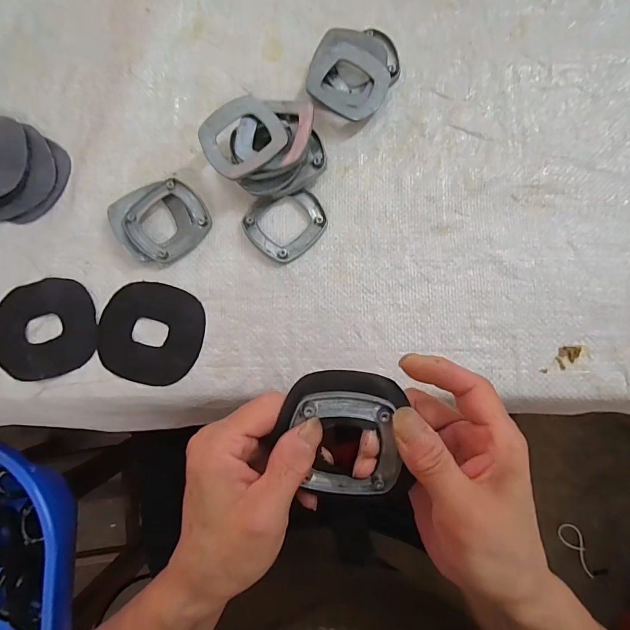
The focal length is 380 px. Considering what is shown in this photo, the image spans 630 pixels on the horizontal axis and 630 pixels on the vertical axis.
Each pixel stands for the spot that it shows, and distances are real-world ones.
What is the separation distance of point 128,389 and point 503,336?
0.954ft

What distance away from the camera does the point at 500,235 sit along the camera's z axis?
0.297m

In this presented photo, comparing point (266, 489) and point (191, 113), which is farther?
point (191, 113)

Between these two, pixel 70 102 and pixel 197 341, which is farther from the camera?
pixel 70 102

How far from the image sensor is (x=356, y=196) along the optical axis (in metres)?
0.306

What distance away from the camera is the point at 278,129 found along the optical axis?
290mm

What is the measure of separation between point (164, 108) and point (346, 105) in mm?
156

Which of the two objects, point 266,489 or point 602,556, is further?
point 602,556

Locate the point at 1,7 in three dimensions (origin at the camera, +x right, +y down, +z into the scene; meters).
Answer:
(-0.288, -0.283, 0.346)

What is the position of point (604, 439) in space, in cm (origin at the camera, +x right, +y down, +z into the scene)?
(74.3, 32.1, 96.5)

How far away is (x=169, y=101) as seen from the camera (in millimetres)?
323

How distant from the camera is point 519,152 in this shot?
306 millimetres

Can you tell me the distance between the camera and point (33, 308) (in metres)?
0.298

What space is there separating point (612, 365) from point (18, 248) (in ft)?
1.561

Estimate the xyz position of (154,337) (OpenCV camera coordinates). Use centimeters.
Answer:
(-12.6, 1.8, 29.3)

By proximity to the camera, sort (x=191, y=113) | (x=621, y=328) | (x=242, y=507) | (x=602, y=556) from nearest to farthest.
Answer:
(x=242, y=507) → (x=621, y=328) → (x=191, y=113) → (x=602, y=556)

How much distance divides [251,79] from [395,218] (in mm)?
177

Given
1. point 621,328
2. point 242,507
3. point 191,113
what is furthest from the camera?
point 191,113

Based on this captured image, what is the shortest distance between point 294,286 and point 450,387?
0.487 feet

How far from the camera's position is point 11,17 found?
34.5 centimetres

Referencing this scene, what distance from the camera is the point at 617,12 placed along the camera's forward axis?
32.1 centimetres

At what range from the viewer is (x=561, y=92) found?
12.34 inches

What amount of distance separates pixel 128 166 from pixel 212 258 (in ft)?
0.358
